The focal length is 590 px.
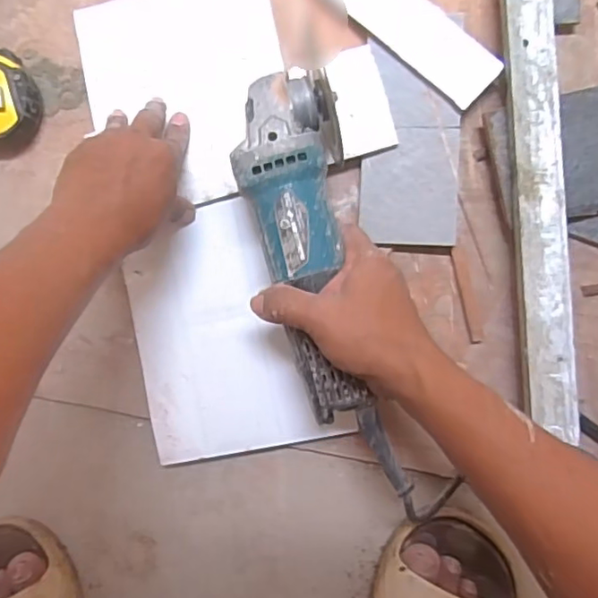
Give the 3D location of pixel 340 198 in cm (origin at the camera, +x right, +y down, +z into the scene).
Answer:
(3.4, -8.5, 49.6)

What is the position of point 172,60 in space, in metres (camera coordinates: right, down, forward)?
(-0.107, -0.201, 0.479)

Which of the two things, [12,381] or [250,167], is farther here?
[250,167]

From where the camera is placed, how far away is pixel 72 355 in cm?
50.4

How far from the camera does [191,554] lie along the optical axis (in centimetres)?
50.9

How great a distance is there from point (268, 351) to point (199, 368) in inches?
2.32

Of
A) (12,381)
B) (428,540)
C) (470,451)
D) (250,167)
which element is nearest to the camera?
(12,381)

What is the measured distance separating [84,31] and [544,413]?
48.5 cm

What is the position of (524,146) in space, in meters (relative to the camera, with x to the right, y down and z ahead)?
(0.169, -0.116, 0.452)

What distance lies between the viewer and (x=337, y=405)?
0.41 meters

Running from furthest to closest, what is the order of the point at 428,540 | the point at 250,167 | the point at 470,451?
the point at 428,540 → the point at 250,167 → the point at 470,451

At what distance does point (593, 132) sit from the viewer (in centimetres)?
46.8

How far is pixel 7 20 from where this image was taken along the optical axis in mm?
498

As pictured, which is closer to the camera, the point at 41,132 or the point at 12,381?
the point at 12,381

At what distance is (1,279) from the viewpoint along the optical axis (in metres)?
0.28

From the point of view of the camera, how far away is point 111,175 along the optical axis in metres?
0.37

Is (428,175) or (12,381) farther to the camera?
(428,175)

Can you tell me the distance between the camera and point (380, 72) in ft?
1.55

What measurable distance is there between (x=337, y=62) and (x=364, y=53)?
0.074ft

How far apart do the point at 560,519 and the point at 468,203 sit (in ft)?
0.86

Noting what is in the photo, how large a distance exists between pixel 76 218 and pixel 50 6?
28.4cm

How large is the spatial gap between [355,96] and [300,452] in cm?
29.9

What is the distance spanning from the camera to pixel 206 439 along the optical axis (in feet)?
1.60
